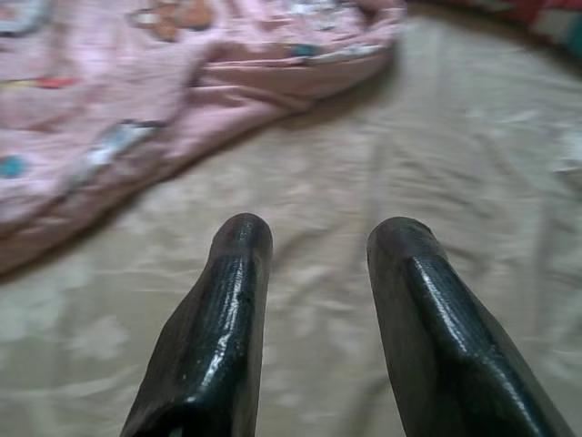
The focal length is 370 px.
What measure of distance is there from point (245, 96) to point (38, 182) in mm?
300

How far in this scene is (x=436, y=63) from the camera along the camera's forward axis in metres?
0.71

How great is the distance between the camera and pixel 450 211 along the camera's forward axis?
0.50m

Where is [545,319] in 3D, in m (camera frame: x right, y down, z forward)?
(0.284, 0.112, 0.406)

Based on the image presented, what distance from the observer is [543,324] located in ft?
1.32

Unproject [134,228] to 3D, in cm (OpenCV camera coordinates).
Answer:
(-19.3, 1.1, 45.2)

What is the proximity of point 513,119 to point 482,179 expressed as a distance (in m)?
0.17

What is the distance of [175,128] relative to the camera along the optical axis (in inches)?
19.85

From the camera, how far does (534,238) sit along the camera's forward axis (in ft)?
1.53

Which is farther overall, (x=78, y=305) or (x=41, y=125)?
(x=41, y=125)

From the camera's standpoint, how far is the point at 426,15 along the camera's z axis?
818 millimetres

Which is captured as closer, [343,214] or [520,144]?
[343,214]

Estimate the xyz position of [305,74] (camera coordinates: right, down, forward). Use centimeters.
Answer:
(2.1, -22.4, 56.8)

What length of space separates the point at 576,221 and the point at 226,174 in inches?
19.06

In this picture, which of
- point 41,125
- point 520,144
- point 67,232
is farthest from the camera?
point 520,144

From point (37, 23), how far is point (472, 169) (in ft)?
2.61

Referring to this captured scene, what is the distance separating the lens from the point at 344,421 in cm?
33.4

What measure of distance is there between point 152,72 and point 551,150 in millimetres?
622

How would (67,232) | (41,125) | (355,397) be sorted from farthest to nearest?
(41,125) → (67,232) → (355,397)

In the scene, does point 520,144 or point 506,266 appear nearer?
point 506,266

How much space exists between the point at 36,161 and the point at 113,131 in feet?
0.30

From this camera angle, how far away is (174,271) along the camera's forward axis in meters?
0.42

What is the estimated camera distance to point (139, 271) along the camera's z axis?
1.371 ft
